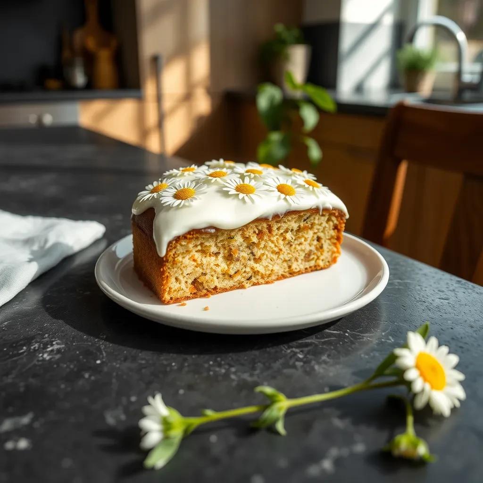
What does the white ceramic plate measure lengthwise? About 19.8 cm
What is the distance between the cake slice @ <232, 229> and the white ceramic plate @ <254, 301>, measured point to point? About 5.4 cm
Along its longest axis, how long is the cake slice? About 16.0 cm
I'd like the distance from the camera to the white ceramic plate. About 56.6 cm
